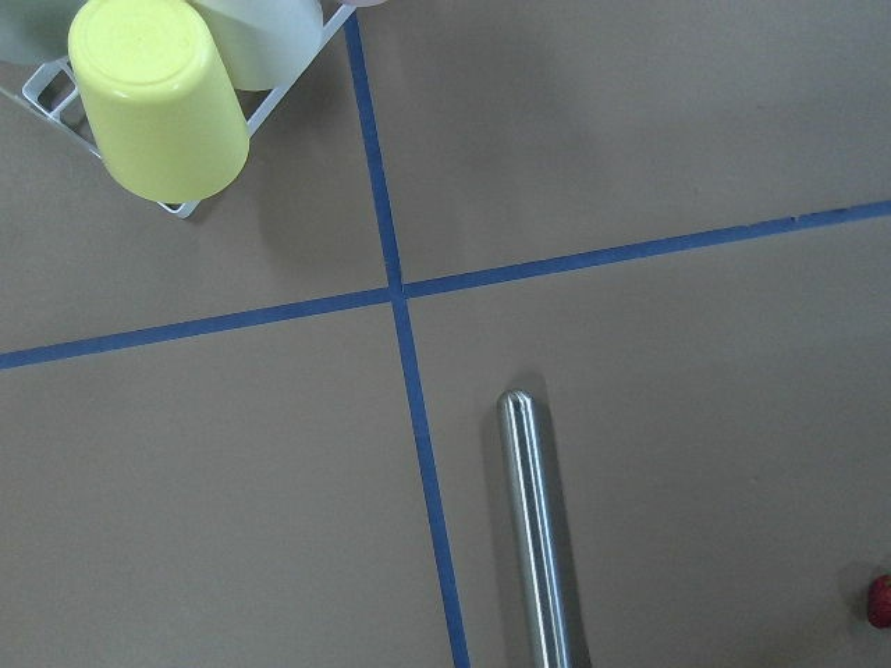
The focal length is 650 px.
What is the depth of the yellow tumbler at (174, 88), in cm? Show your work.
Physical span: about 6.4 cm
Endpoints: (89, 121), (224, 69)
Span in pixels = sqrt((224 - 89)^2 + (121 - 69)^2) = 145 px
Depth = focal length * physical span / span in pixels = 650 * 6.4 / 145 = 28.7 cm
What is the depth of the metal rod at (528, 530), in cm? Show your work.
Physical span: about 2.3 cm
Endpoints: (515, 532), (552, 527)
Span in pixels = sqrt((552 - 515)^2 + (532 - 527)^2) = 37 px
Depth = focal length * physical span / span in pixels = 650 * 2.3 / 37 = 40.4 cm
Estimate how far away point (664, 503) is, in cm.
41.3
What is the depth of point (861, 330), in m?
0.42
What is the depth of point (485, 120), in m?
0.43
